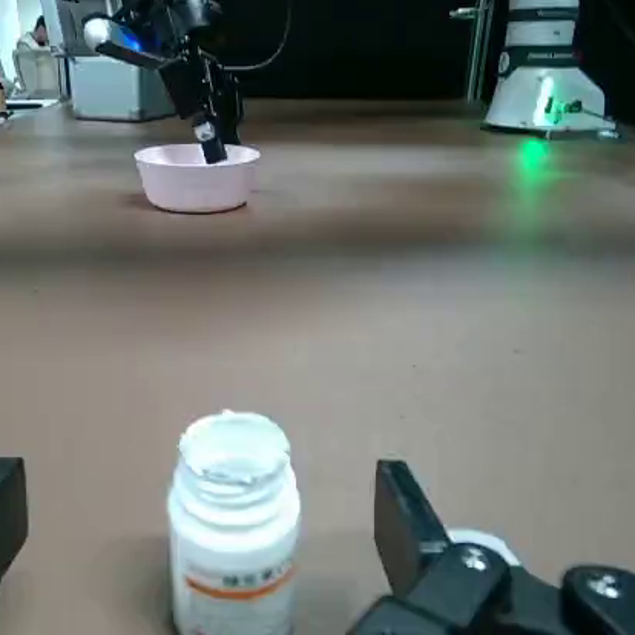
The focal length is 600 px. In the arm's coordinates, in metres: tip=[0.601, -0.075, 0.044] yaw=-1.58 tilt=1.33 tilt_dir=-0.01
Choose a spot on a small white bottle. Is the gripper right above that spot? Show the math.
Small white bottle: pixel (230, 522)
Where the gripper would land: (205, 468)
Offset right in the image ≈ 0.007 m
Offset up in the image ≈ -0.019 m
Image right, in the arm's axes = (cos(yaw), sin(yaw)) = (cos(-1.58), sin(-1.58)) = (-0.009, -1.000)
Image up, in the arm's axes = (-sin(yaw), cos(yaw)) = (1.000, -0.009)
Move = offset right × image right + offset up × image up = 0.007 × (-0.009, -1.000) + (-0.019) × (1.000, -0.009) = (-0.019, -0.007) m
Target = tip + move = (0.601, -0.075) + (-0.019, -0.007) = (0.582, -0.082) m
Length of the move = √((-0.019)² + (-0.007)²) = 0.02025 m
Lined up (within 0.02 m)? 0.02025 ≥ 0.02, so no
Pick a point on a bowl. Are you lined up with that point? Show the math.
Bowl: pixel (198, 177)
Where the gripper would land: (205, 468)
Offset right in the image ≈ -0.032 m
Offset up in the image ≈ 0.392 m
Image right, in the arm's axes = (cos(yaw), sin(yaw)) = (cos(-1.58), sin(-1.58)) = (-0.009, -1.000)
Image up, in the arm's axes = (-sin(yaw), cos(yaw)) = (1.000, -0.009)
Move = offset right × image right + offset up × image up = -0.032 × (-0.009, -1.000) + 0.392 × (1.000, -0.009) = (0.392, 0.028) m
Target = tip + move = (0.601, -0.075) + (0.392, 0.028) = (0.993, -0.047) m
Length of the move = √(0.392² + 0.028²) = 0.393 m
Lined up (within 0.02 m)? 0.393 ≥ 0.02, so no
